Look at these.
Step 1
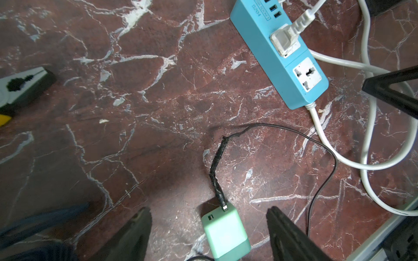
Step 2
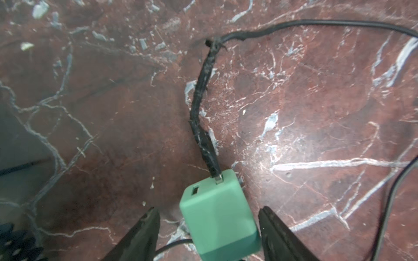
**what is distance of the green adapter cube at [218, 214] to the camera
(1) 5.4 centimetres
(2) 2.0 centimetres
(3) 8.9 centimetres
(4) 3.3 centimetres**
(3)

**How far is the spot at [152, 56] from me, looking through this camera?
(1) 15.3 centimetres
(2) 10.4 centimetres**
(2)

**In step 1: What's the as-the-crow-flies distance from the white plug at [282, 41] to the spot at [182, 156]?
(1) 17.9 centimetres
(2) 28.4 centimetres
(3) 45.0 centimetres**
(1)

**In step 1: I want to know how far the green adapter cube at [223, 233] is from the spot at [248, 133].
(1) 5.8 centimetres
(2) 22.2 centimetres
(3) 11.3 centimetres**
(3)

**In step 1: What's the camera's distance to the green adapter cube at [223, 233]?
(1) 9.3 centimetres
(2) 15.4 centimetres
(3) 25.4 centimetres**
(2)

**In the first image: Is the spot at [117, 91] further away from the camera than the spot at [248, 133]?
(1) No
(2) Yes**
(1)

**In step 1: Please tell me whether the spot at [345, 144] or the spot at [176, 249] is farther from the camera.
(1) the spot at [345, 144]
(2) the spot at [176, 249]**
(1)

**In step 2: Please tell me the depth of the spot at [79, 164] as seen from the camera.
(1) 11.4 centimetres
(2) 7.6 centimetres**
(1)

